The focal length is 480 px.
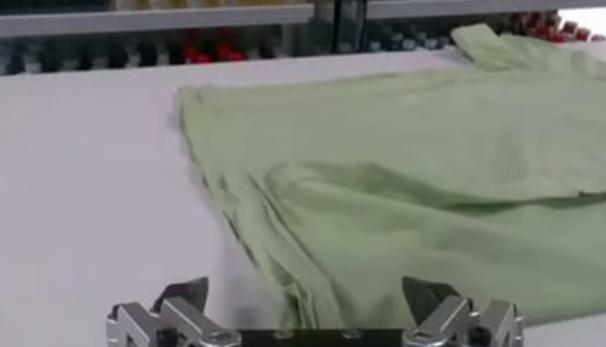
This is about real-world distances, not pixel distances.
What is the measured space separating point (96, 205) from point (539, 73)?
48.1cm

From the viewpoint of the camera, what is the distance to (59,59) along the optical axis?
1103mm

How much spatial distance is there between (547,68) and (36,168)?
0.536 metres

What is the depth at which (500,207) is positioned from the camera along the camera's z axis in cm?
33.1

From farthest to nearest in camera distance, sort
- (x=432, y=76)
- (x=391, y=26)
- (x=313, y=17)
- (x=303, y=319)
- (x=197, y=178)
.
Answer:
(x=391, y=26)
(x=313, y=17)
(x=432, y=76)
(x=197, y=178)
(x=303, y=319)

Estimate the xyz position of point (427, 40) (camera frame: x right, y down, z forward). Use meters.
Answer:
(0.333, -0.358, 1.295)

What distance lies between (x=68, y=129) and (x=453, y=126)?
335mm

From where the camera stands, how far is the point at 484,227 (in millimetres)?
303

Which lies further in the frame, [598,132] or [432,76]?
[432,76]

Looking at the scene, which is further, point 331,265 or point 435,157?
point 435,157

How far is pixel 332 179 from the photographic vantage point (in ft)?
1.103

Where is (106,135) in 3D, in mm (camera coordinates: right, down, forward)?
(-165, -32, 389)

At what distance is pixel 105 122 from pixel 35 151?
6.5cm

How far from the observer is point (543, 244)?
297mm

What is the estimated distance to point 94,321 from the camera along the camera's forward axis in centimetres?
23.4

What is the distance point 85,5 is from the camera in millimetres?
939

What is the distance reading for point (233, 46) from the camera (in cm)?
117.5

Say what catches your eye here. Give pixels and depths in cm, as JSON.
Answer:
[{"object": "shirt", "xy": [465, 172], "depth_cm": 36.7}]
